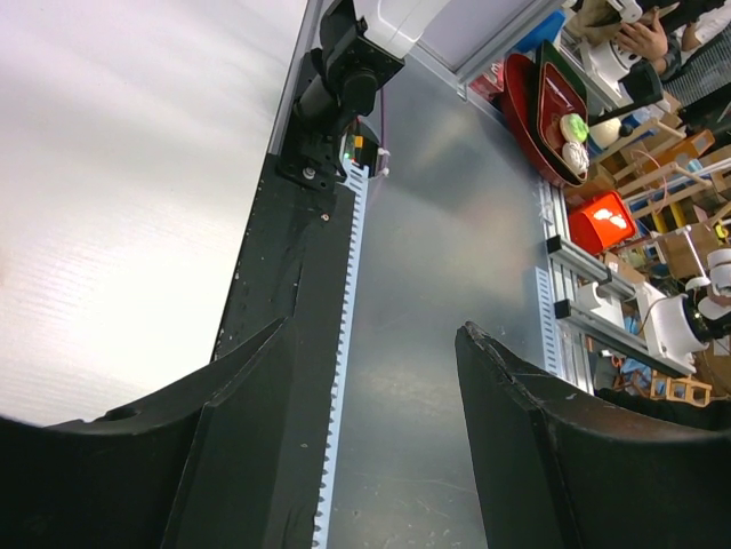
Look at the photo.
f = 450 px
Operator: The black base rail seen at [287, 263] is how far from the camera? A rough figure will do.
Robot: The camera is 17 in from the black base rail seen at [287, 263].
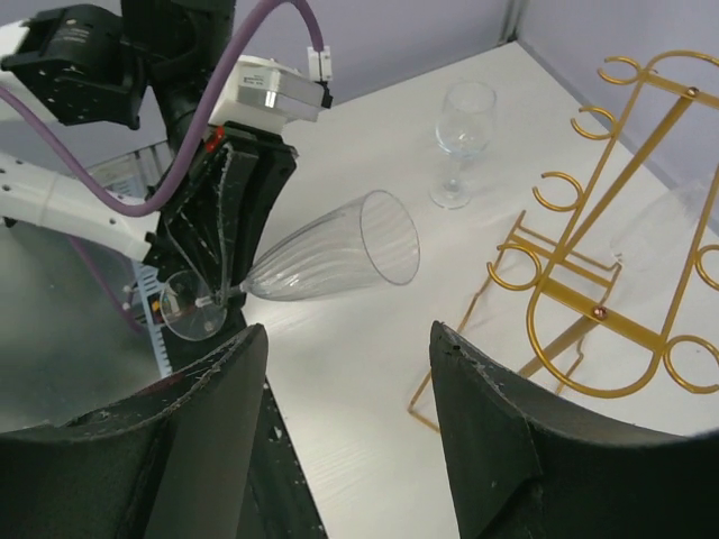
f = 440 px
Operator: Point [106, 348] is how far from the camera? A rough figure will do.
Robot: The camera is 24 in from point [106, 348].
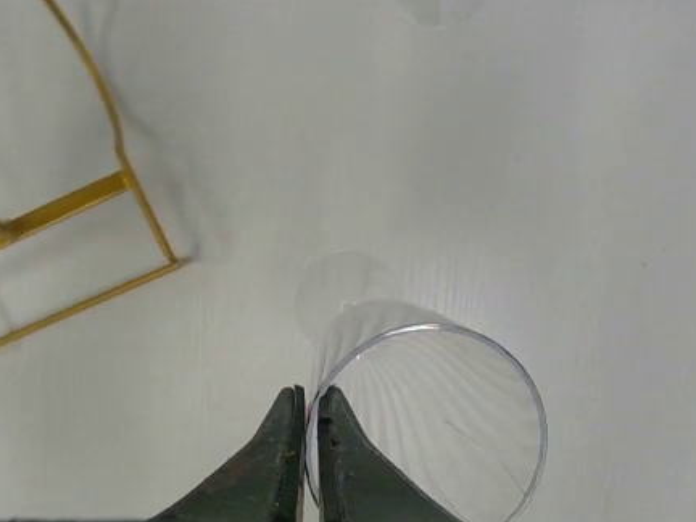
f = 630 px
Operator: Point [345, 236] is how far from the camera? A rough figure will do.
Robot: The camera is 16 in from point [345, 236].
